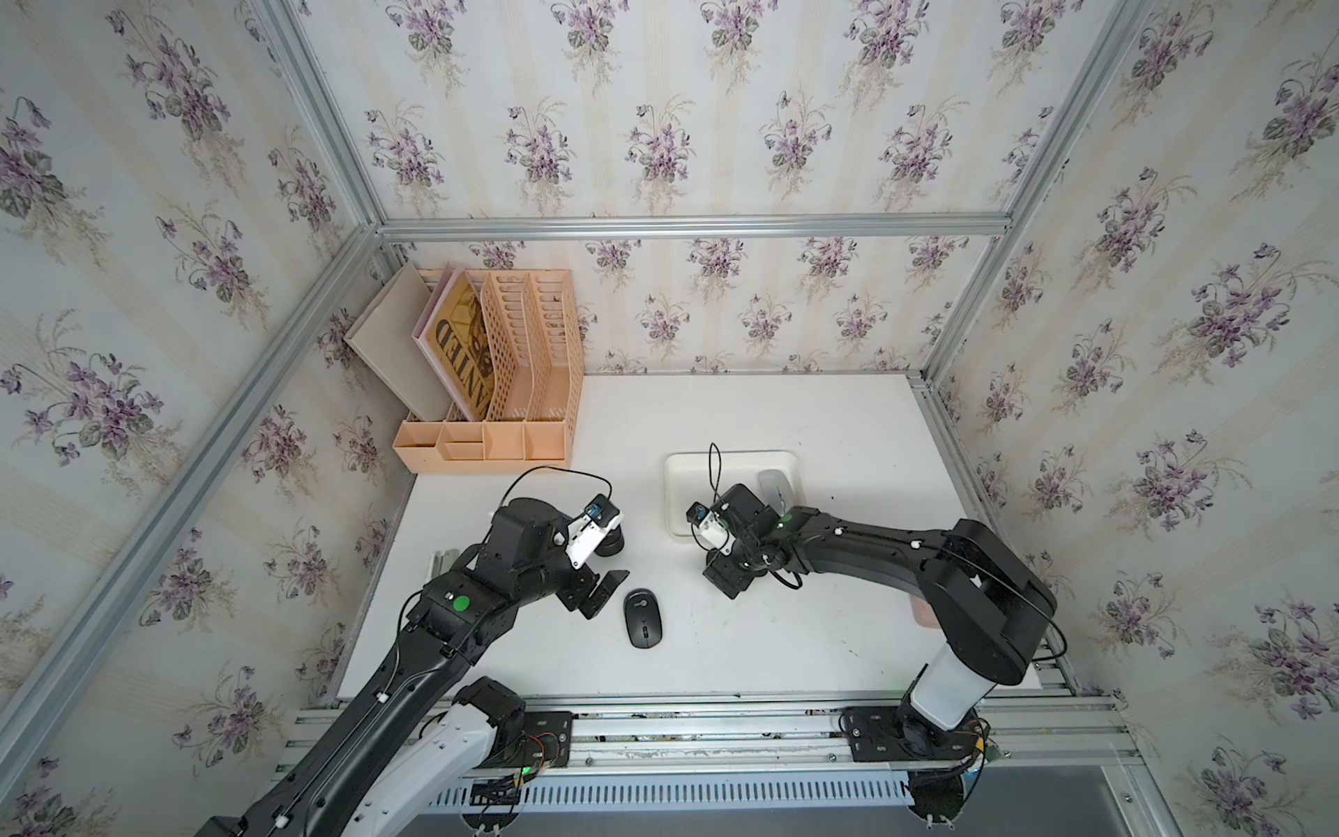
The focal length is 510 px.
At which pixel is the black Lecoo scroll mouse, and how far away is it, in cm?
(642, 608), 85.2 cm
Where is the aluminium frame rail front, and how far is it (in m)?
(1054, 731), 0.762 m
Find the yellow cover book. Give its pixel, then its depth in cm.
(456, 337), 96.6 cm
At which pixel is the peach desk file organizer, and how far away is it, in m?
(484, 369), 1.066 m
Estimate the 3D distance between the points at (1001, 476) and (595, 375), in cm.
91.8
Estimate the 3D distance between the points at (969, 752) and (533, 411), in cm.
94.2
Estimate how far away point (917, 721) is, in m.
0.656
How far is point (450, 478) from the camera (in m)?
1.043
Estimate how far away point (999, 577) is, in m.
0.503
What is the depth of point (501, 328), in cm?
112.1
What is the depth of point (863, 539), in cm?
56.9
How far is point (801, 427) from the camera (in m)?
1.131
